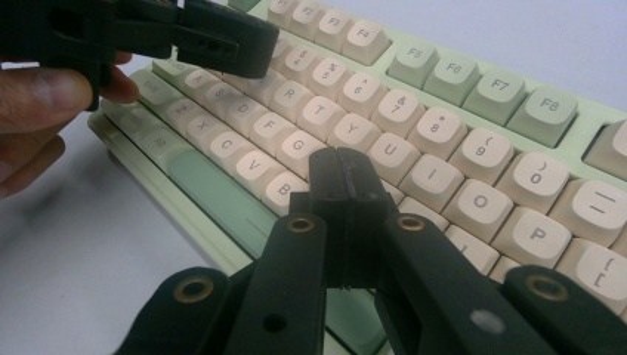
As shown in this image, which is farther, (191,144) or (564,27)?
(564,27)

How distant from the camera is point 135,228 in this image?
0.543 ft

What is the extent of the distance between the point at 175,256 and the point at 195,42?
0.321 ft

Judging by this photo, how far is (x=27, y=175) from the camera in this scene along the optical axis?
145 mm

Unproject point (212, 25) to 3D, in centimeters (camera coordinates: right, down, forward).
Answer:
(-4.1, -6.1, 12.9)

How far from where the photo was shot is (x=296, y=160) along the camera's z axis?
0.134m

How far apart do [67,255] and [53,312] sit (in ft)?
0.092

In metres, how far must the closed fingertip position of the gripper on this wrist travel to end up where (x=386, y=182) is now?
0.024

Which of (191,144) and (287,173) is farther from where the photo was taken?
(191,144)

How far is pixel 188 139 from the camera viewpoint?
156mm

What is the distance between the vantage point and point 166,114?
0.535 feet

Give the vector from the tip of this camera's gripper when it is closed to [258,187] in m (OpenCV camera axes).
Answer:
(-0.031, -0.003, 0.020)

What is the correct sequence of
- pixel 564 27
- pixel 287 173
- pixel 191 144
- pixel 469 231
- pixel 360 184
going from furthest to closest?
pixel 564 27, pixel 191 144, pixel 287 173, pixel 469 231, pixel 360 184

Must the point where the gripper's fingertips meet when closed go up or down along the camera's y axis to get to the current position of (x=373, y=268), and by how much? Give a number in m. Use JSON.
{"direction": "down", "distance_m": 0.017}

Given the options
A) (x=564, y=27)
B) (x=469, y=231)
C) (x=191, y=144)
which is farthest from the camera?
(x=564, y=27)

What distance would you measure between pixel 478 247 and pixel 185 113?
14.1 cm

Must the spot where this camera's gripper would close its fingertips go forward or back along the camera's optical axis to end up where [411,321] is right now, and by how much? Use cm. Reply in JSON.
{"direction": "back", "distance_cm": 4.6}

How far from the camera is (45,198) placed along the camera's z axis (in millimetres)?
184

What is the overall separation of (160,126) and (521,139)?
16.1cm

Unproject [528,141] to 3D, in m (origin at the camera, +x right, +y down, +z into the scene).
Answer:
(0.082, -0.014, 0.121)

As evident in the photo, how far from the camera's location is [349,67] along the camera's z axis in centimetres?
15.8

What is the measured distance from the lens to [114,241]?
164 millimetres

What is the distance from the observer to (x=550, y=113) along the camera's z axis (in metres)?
0.116

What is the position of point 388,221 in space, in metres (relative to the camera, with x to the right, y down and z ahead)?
(0.018, 0.010, 0.075)

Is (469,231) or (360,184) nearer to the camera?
(360,184)

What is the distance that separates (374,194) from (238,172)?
0.236 feet

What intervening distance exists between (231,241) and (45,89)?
85 millimetres
